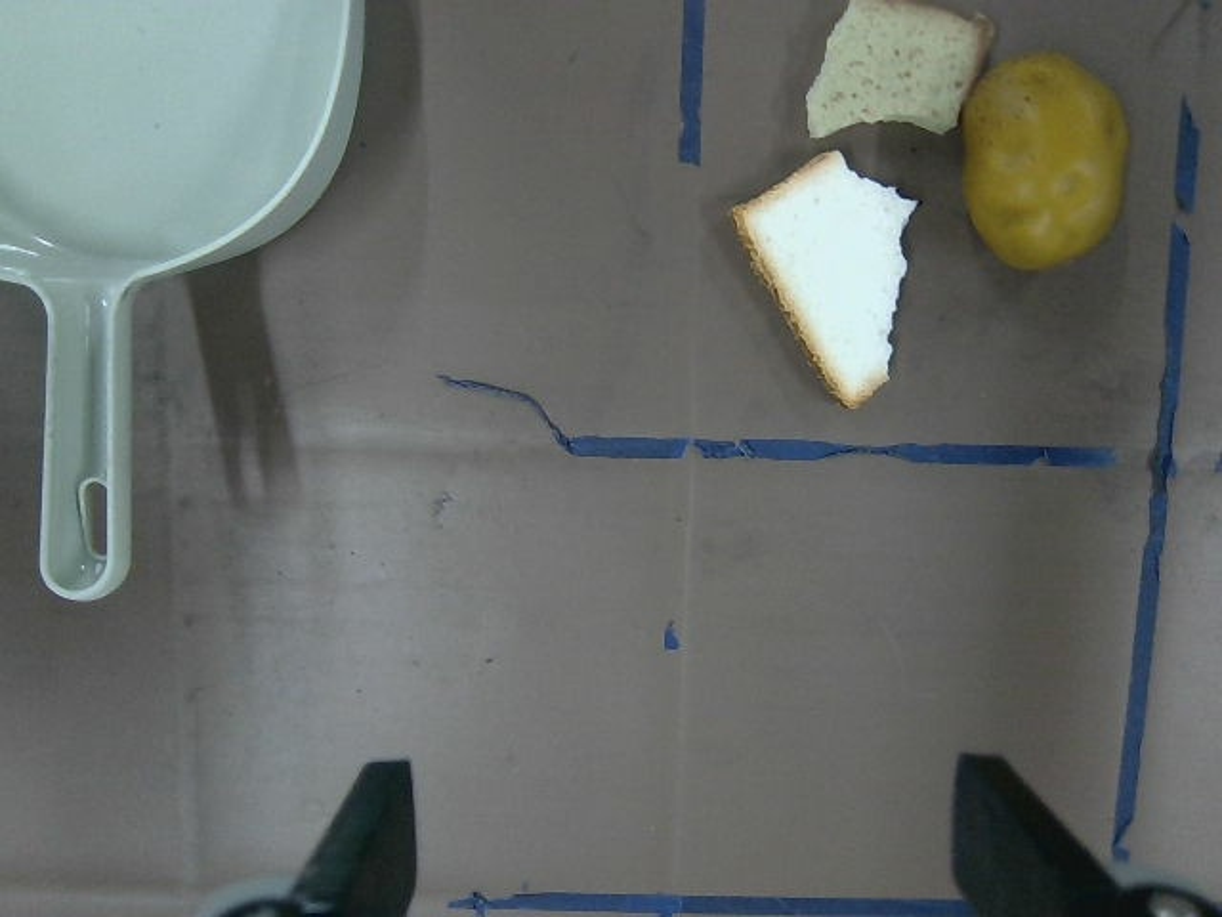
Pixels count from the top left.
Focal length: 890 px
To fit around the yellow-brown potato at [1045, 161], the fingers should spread 6.7 centimeters.
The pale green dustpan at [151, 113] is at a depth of 41.2 centimeters.
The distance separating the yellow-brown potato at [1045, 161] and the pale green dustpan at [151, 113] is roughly 40.1 centimeters.
